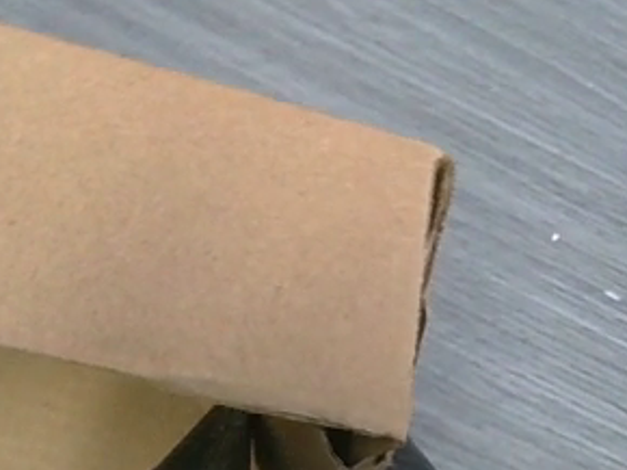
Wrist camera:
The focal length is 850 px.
Seen from the camera, point (182, 163) lies at a depth of one hundred fifteen millimetres.
Seen from the camera, point (396, 384) lies at a depth of one hundred three millimetres.
Seen from the camera, point (599, 293) lies at a depth of two hundred twenty-six millimetres.
Seen from the camera, point (599, 144) lies at a depth of two hundred forty-four millimetres.
Seen from the camera, point (87, 89) lies at a depth of one hundred twenty millimetres.
Seen from the camera, point (610, 243) lies at a depth of two hundred thirty-two millimetres.
The distance between the lens and point (55, 161) is one hundred eleven millimetres.
In the real scene, point (599, 293) and point (87, 89) are separated by one hundred fifty-six millimetres, point to point.
